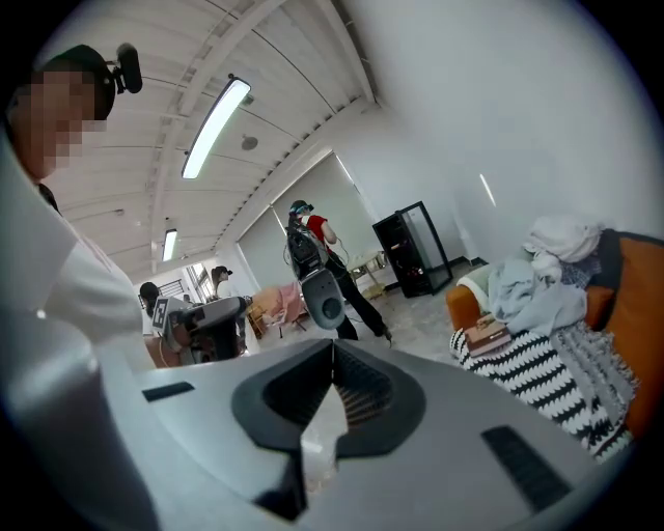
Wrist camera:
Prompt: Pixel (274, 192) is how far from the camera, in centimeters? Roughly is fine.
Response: 287

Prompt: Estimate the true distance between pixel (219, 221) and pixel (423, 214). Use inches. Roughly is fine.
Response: 156

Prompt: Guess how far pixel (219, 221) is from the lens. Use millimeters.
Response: 3093

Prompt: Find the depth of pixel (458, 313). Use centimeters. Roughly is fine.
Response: 60

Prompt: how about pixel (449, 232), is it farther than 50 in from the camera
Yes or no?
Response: yes

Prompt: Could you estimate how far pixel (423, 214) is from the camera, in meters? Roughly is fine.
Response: 1.59

